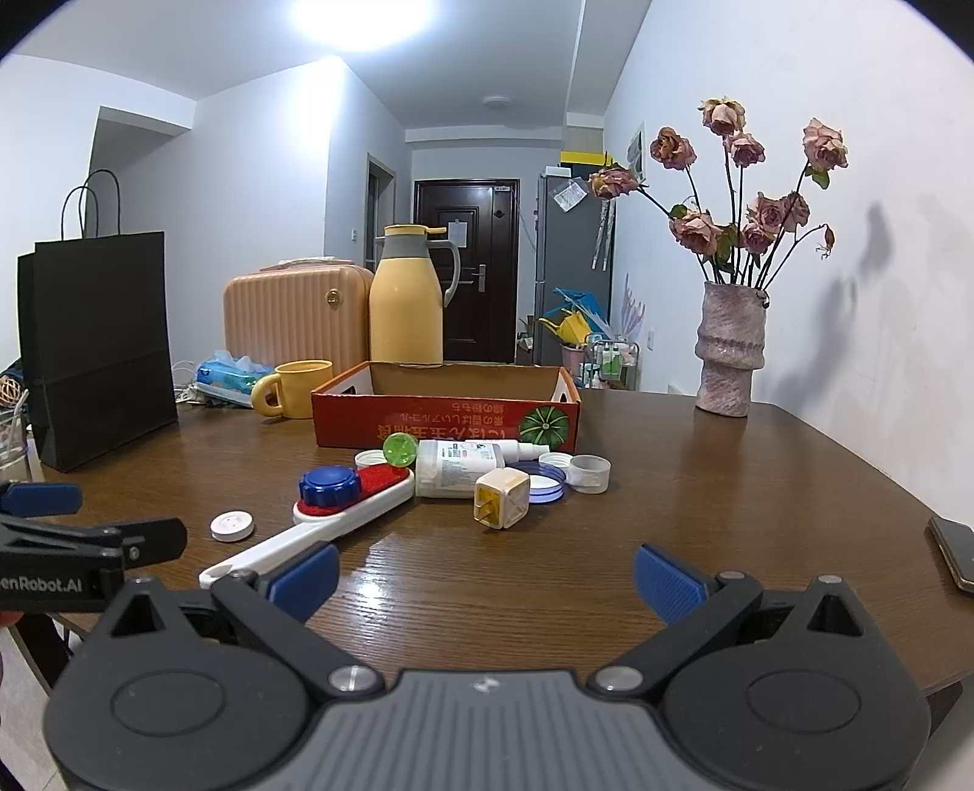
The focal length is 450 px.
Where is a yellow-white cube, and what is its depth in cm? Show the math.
Position in the image: (503, 499)
Endpoints: (500, 529), (503, 469)
Apparent span = √((503 − 500)² + (529 − 469)²) = 60 px
Real span ≈ 5.3 cm
Distance = focal length × real span ÷ apparent span = 450 × 5.3 ÷ 60 = 39.8 cm
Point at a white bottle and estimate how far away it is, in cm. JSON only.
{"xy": [457, 469], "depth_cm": 41.4}
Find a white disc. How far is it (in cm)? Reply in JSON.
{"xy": [232, 525], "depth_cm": 34.6}
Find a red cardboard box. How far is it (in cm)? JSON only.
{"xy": [445, 420], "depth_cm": 52.5}
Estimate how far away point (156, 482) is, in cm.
42.9
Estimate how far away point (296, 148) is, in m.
2.485
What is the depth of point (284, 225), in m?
2.675
